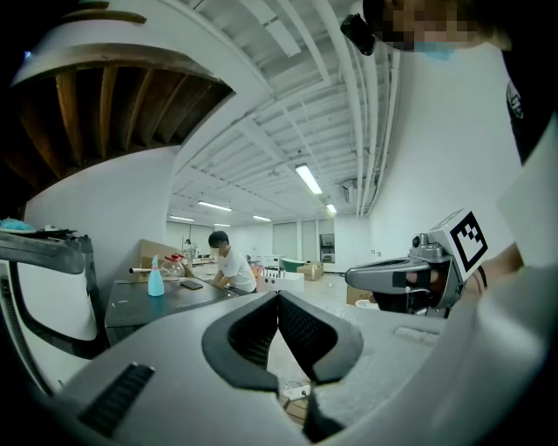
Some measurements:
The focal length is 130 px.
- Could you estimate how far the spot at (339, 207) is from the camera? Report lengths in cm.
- 493cm
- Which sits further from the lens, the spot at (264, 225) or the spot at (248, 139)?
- the spot at (264, 225)
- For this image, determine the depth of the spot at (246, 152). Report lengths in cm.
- 211cm
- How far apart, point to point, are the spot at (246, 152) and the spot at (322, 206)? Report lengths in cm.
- 331cm
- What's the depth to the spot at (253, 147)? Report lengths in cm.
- 200cm
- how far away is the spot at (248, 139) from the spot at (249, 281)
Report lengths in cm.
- 212cm
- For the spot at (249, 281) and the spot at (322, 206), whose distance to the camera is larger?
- the spot at (322, 206)
